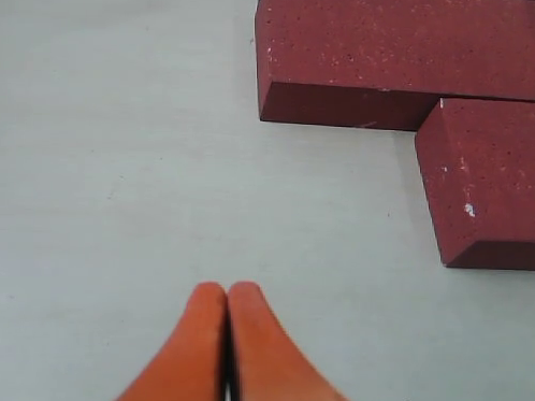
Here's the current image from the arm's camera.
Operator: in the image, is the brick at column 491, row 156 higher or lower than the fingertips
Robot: higher
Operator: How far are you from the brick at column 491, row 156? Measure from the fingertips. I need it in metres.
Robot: 0.325
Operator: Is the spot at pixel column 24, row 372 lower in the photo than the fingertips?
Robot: yes
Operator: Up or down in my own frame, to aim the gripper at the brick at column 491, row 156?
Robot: down
